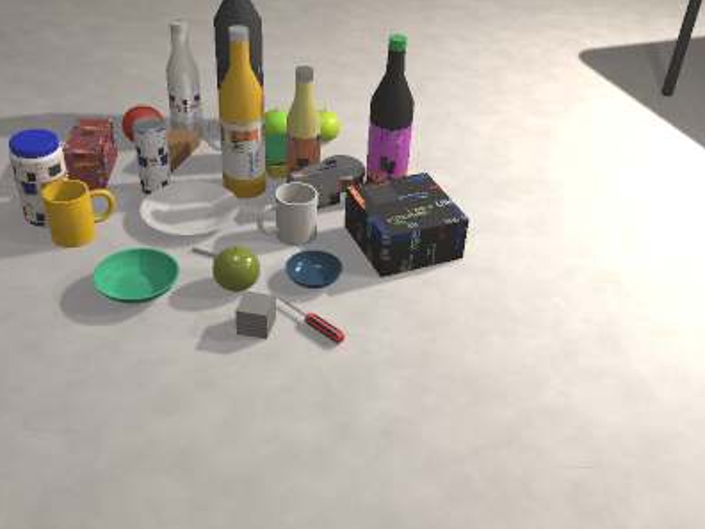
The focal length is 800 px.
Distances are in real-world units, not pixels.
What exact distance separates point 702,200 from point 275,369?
940 millimetres

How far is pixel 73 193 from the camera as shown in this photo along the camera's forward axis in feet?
4.352

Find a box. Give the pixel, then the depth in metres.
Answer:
[405, 223], 1.269 metres

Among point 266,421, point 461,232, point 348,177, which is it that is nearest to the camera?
point 266,421

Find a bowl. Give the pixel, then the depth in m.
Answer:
[136,275], 1.261 m

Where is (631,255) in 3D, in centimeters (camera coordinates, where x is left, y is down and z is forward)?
(-49.2, -1.6, 137.0)

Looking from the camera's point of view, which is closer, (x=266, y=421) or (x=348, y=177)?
(x=266, y=421)

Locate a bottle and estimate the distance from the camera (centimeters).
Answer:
(390, 118), 135.8 centimeters

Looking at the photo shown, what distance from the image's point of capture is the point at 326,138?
5.255 feet

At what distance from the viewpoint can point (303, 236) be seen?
1.336 metres

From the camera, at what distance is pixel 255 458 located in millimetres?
999

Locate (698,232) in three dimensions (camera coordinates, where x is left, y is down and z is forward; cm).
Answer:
(-64.7, -6.0, 143.8)

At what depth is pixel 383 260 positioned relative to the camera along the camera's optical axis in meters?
1.268

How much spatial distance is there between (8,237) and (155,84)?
0.590m

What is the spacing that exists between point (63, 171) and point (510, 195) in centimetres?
78.7

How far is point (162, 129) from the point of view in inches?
54.09

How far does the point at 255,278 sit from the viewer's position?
1.226 meters

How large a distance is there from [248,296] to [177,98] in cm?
55.0

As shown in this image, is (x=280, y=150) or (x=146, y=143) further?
(x=280, y=150)

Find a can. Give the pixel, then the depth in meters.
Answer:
(152, 154), 1.386 meters

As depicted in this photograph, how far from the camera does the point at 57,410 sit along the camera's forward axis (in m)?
1.049
